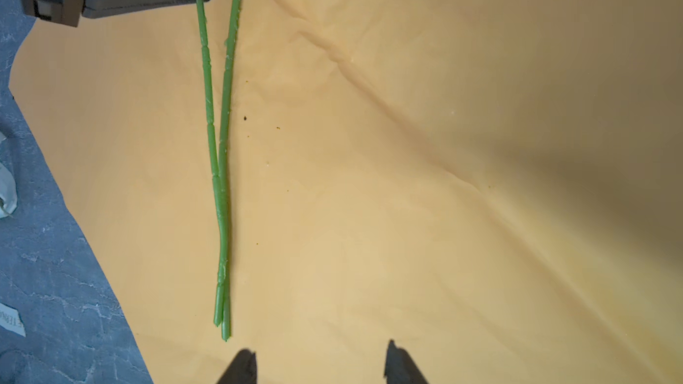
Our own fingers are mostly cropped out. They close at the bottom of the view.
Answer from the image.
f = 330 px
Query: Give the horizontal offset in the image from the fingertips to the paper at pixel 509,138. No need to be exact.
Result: About 99mm to the right.
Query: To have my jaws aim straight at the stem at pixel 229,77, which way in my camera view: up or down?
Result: It's up.
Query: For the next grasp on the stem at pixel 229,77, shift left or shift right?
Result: For the stem at pixel 229,77, it's left.
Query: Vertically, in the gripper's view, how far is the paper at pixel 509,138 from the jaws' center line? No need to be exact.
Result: 29mm up relative to the gripper axis.
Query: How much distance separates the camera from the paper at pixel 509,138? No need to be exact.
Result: Its depth is about 170mm.
